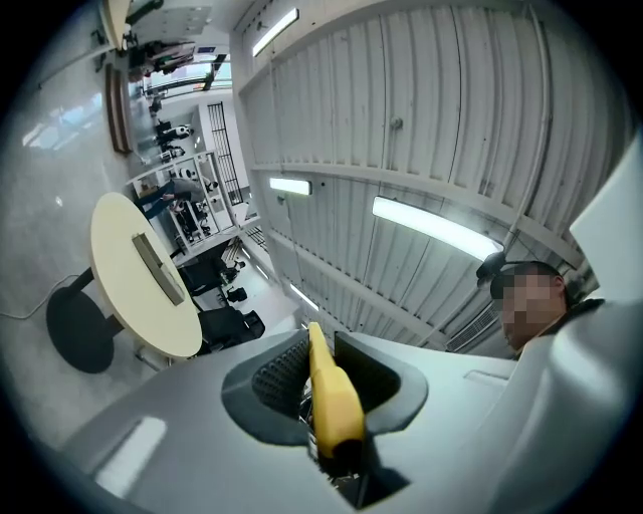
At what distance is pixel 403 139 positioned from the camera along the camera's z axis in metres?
1.182

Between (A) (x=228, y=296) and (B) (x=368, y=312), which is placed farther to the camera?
(A) (x=228, y=296)

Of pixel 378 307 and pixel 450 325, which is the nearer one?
pixel 450 325

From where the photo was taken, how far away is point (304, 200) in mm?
2819

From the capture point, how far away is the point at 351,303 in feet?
11.106

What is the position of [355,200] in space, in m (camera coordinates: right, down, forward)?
(0.485, -0.787, 2.012)

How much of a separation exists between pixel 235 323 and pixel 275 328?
181.42 inches

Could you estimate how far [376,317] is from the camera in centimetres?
293.2

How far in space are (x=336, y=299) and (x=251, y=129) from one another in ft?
15.558

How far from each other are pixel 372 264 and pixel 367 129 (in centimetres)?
187.1

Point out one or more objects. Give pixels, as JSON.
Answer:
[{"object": "knife", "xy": [337, 403]}]

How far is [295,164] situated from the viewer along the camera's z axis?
2.224 meters

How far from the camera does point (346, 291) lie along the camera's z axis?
10.858ft

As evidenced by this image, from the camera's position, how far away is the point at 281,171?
2.760 meters

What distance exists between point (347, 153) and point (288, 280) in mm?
5006

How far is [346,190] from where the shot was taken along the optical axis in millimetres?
2032

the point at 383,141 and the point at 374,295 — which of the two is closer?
the point at 383,141

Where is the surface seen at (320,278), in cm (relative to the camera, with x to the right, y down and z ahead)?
(2.1, 55.4, 384.1)
